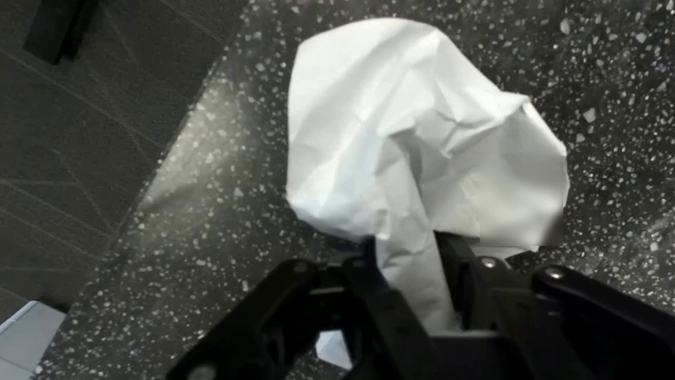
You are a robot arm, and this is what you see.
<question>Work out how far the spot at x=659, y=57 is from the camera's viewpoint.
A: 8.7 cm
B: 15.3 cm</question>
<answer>B</answer>
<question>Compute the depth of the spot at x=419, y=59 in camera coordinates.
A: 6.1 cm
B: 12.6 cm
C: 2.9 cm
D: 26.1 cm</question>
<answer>B</answer>
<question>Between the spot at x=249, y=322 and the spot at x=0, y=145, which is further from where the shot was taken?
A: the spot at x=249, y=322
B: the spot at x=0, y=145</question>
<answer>B</answer>
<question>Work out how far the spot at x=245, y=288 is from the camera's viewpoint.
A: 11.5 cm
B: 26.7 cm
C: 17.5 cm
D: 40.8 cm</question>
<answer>C</answer>
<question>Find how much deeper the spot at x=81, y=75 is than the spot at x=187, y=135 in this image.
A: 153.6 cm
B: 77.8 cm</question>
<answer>B</answer>
